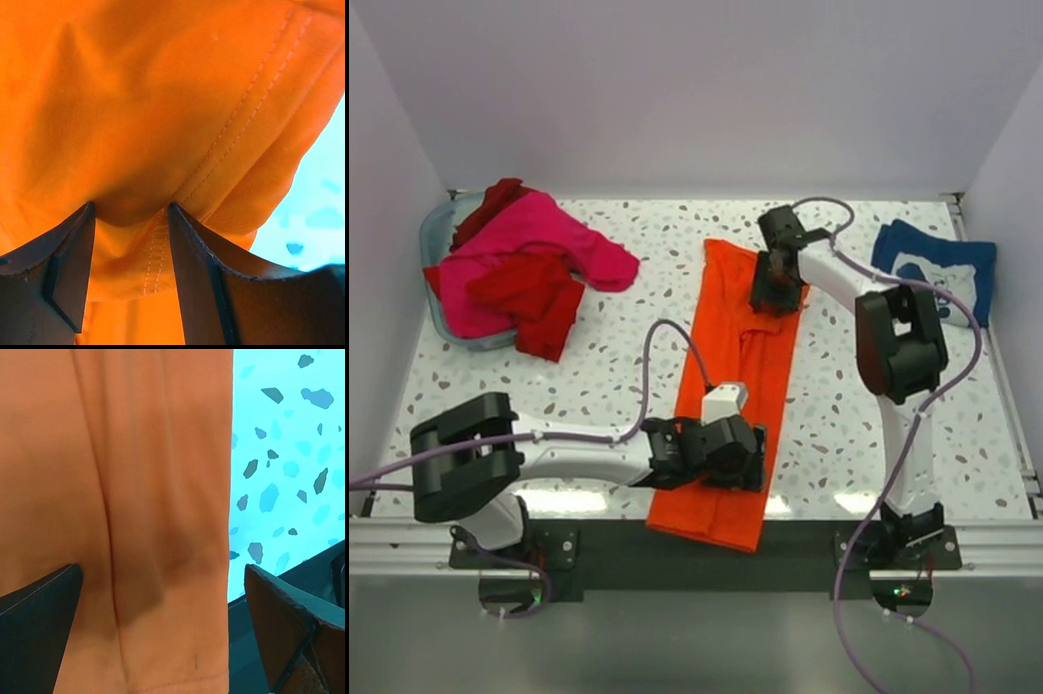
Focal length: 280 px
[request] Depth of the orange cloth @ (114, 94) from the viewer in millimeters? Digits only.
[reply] 117
